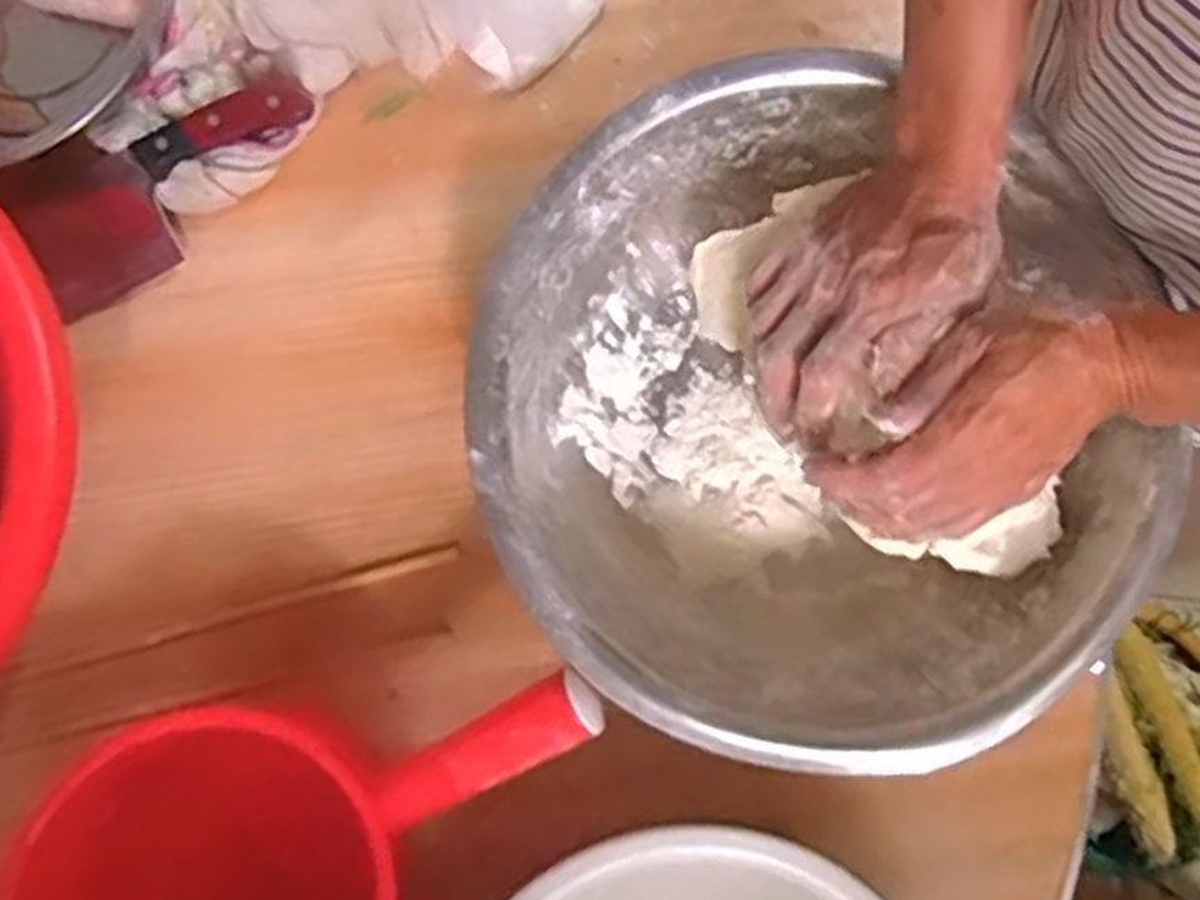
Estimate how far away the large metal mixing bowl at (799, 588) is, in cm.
57.2
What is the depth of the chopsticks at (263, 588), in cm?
59.6
